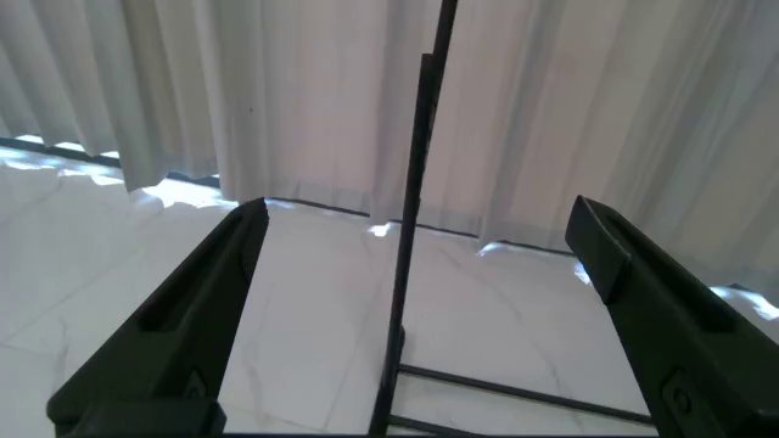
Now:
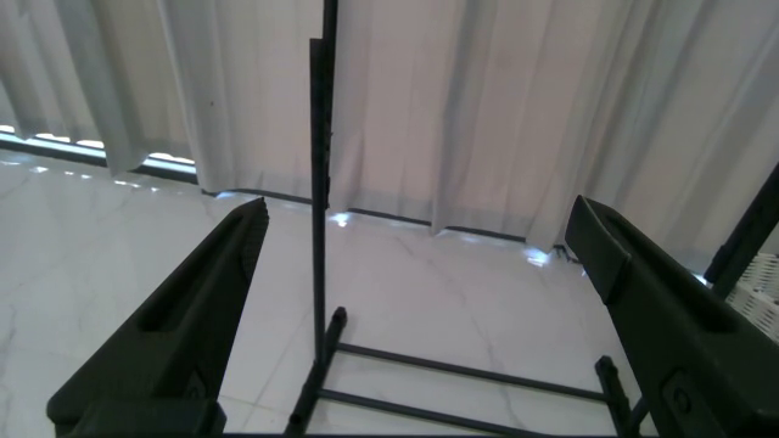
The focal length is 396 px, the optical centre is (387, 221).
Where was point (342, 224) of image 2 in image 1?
[381, 234]
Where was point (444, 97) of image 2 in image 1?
[499, 107]
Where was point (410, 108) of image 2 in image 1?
[461, 118]
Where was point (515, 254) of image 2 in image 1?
[565, 270]
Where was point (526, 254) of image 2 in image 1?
[574, 269]
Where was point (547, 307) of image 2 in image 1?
[604, 326]
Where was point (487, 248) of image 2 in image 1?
[534, 262]
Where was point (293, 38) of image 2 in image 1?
[345, 41]
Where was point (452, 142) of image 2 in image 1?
[503, 153]
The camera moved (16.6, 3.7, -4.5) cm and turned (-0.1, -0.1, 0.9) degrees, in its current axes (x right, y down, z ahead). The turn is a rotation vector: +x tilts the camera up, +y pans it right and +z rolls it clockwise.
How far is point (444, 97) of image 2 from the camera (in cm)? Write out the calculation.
Match in image 1: (499, 107)
Lens distortion: small
With the camera's turn undone = (499, 107) rotated by (0.1, 0.1, -0.9) degrees = (498, 104)
Parallax in x = 498 - 444 = 54 px
Pixels from centre = 498 - 387 = 111 px
Depth = (focal length * move right - pixels from centre * move ahead) / parallax = (396 * 16.6 - 111 * (-4.5)) / 54 = (6573.6 - (-499.5)) / 54 = 7073.1 / 54 = 131.0 cm
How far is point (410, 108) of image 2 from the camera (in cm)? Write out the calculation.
Match in image 1: (461, 118)
Lens distortion: small
With the camera's turn undone = (461, 118) rotated by (0.1, 0.1, -0.9) degrees = (460, 116)
Parallax in x = 460 - 410 = 50 px
Pixels from centre = 460 - 387 = 73 px
Depth = (focal length * move right - pixels from centre * move ahead) / parallax = (396 * 16.6 - 73 * (-4.5)) / 50 = (6573.6 - (-328.5)) / 50 = 6902.1 / 50 = 138.0 cm
